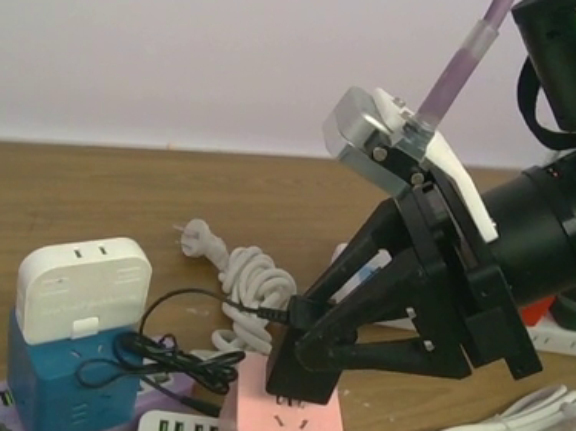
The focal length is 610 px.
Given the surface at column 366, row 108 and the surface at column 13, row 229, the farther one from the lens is the surface at column 13, row 229.
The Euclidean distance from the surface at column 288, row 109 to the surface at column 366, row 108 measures 52 centimetres.
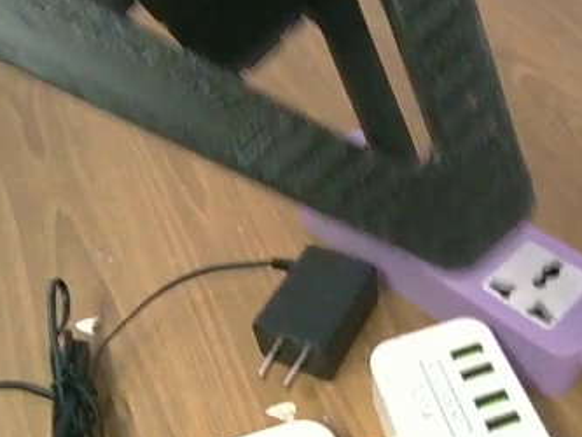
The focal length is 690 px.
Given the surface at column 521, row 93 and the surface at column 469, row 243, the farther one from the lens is the surface at column 521, row 93.
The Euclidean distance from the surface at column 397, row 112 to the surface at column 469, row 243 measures 9 centimetres.
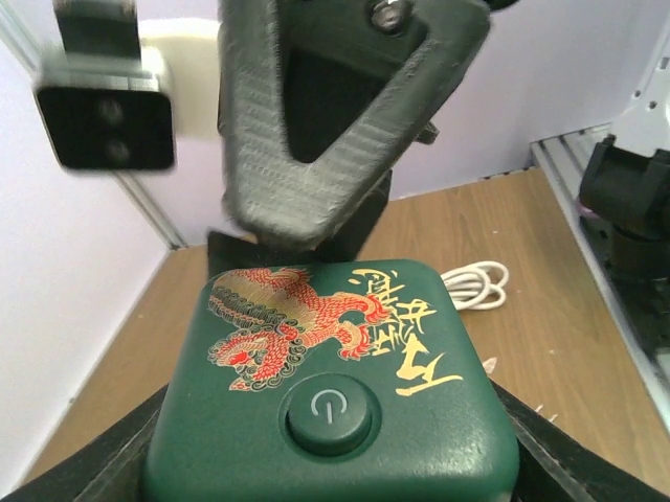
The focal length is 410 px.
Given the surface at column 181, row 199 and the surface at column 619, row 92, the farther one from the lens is the surface at column 181, row 199.
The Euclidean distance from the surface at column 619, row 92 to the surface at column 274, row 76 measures 71 centimetres.
